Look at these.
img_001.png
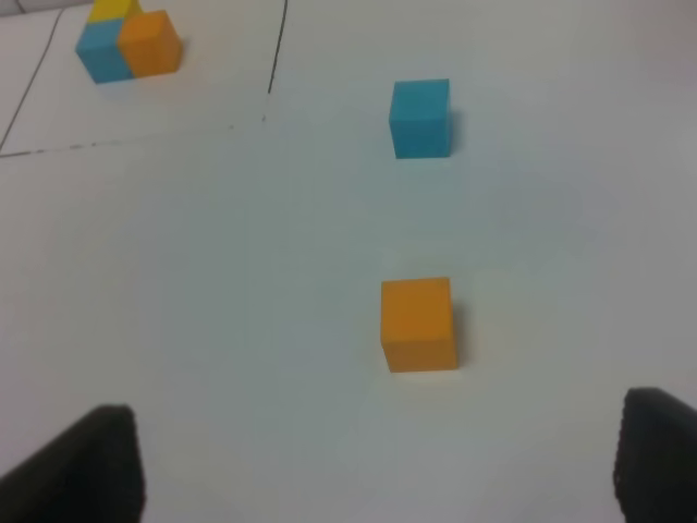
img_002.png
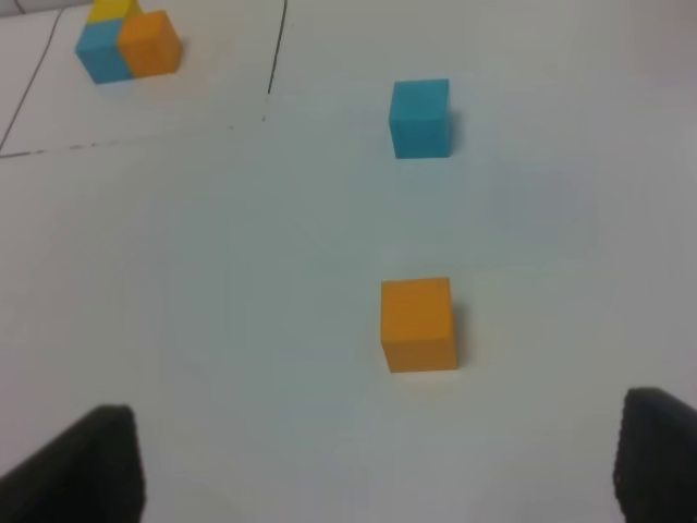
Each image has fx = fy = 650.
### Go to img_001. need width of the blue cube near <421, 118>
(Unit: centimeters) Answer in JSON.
{"answer_cm": 4.3}

